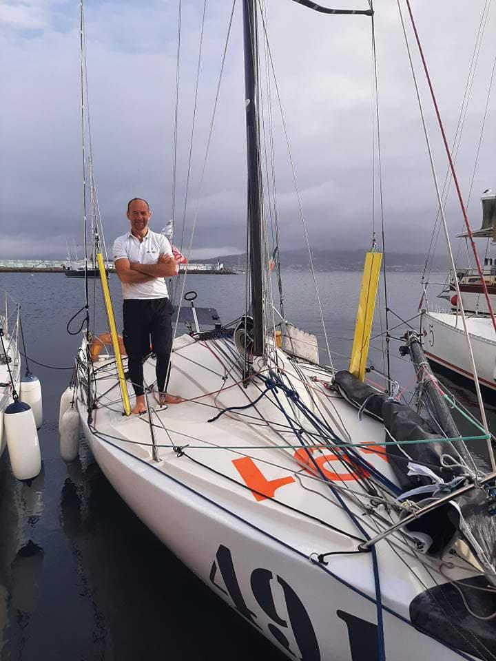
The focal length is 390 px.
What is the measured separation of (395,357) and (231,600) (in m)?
10.5

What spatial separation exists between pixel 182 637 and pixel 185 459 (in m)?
1.17

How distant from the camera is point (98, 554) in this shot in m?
3.47

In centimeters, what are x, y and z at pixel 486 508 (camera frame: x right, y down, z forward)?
(109, 81, 180)

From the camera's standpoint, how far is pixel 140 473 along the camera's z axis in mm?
2762

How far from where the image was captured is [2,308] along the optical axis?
2289 cm

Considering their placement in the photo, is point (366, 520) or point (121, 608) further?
point (121, 608)

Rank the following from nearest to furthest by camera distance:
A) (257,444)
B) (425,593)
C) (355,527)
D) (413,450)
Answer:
(425,593) → (355,527) → (413,450) → (257,444)

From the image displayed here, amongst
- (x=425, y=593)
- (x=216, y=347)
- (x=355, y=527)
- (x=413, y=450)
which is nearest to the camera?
(x=425, y=593)

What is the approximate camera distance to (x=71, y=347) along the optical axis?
12633 mm

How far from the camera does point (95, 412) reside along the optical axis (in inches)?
154

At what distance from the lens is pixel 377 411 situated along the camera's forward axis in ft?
11.8

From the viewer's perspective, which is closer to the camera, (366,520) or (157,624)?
(366,520)

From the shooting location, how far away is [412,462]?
2.33 m

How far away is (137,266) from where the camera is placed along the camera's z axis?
11.8 ft

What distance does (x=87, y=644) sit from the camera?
2643 mm

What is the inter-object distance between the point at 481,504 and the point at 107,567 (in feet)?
9.71

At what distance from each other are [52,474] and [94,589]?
2236 millimetres

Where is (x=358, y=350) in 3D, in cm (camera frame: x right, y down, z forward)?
(122, 22, 436)

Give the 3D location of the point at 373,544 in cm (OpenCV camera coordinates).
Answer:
(61, 104, 191)

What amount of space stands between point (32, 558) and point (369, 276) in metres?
4.16

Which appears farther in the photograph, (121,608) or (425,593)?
(121,608)

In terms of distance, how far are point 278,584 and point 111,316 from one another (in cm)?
277
